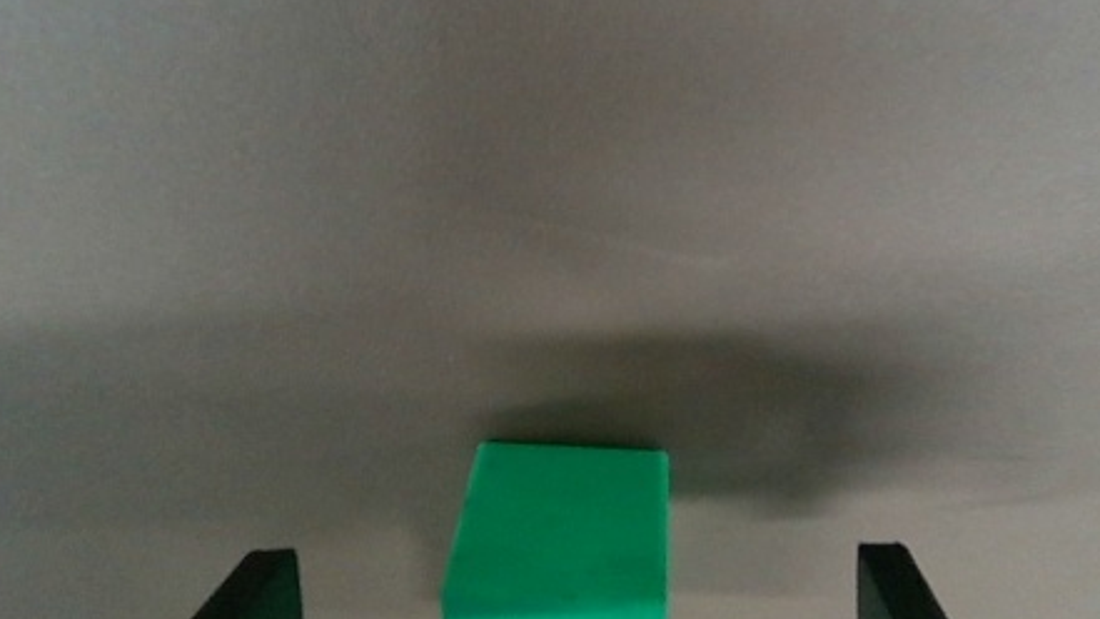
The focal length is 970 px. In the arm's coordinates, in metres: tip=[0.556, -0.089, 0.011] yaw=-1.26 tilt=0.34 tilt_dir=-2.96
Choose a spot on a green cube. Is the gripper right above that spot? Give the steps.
Green cube: pixel (557, 557)
Going straight down, the gripper lands at: (580, 565)
Error right in the image ≈ -0.003 m
Error up in the image ≈ 0.007 m
Image right, in the arm's axes = (cos(yaw), sin(yaw)) = (cos(-1.26), sin(-1.26)) = (0.306, -0.952)
Image up, in the arm's axes = (-sin(yaw), cos(yaw)) = (0.952, 0.306)
Move = error right × image right + error up × image up = -0.003 × (0.306, -0.952) + 0.007 × (0.952, 0.306) = (0.006, 0.005) m
New position = tip + move = (0.556, -0.089) + (0.006, 0.005) = (0.562, -0.084) m
Distance to move = √(0.006² + 0.005²) = 0.008 m
Lined up (within 0.02 m)? 0.008 < 0.02, so yes
